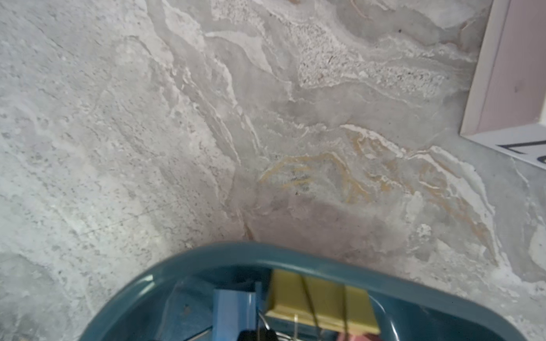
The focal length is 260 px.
How far into the scene is the spot at x=430, y=280, counting from the camera? Reply in plain English. Close to 15.7cm.
Please determine whether the spot at x=33, y=144 is closer to the camera than the spot at x=453, y=5. Yes.
Camera distance of the spot at x=322, y=195? Reply in plain English. Close to 14.8cm.
how far away is the spot at x=1, y=180 from the camera in this shot
Reply in plain English. 11.9cm or so.
distance camera the spot at x=3, y=234
Reply in plain English. Close to 11.7cm.
